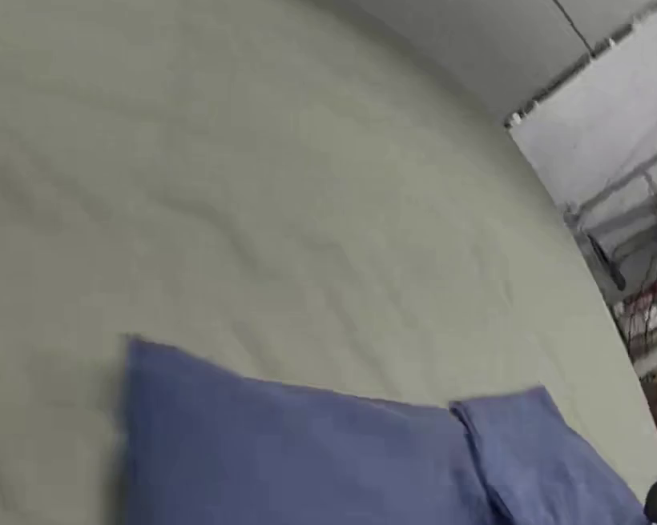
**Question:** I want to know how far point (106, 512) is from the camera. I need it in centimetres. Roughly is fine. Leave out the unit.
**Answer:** 13

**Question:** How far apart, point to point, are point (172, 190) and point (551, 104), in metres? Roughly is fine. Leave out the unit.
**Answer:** 2.68

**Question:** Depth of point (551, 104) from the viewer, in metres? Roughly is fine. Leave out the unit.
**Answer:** 2.38

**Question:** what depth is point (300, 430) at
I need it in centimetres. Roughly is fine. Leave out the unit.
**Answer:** 19

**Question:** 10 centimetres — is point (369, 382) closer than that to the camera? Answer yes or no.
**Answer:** No.

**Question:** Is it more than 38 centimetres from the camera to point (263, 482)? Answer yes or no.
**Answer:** No.

